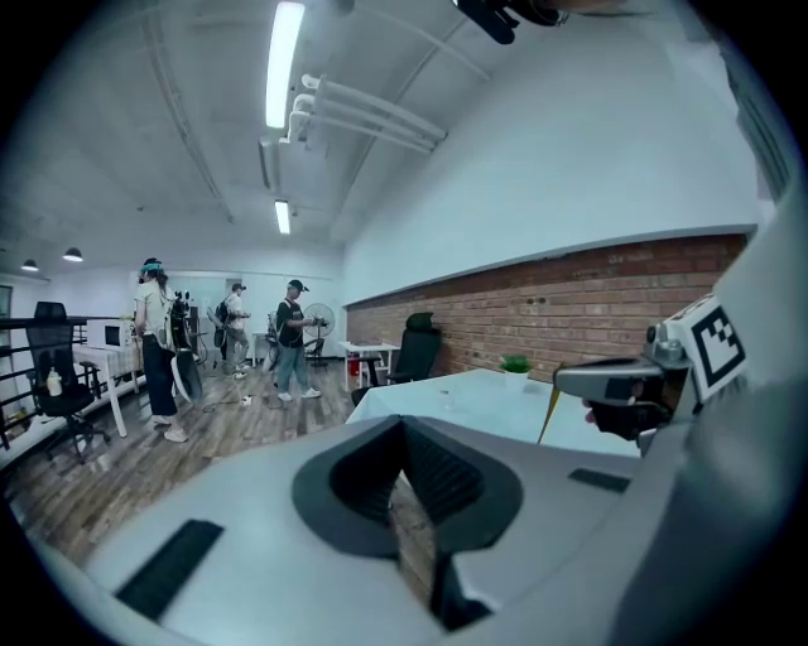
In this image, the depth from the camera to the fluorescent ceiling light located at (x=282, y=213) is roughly 259.7 centimetres.
